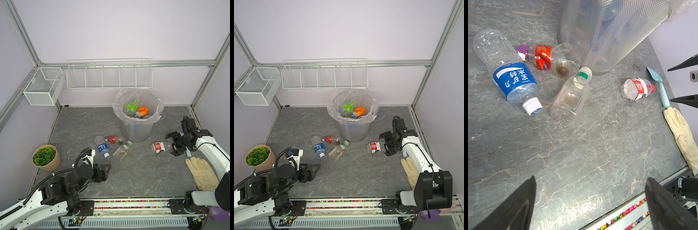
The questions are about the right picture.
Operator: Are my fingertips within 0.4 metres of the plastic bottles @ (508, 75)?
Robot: Yes
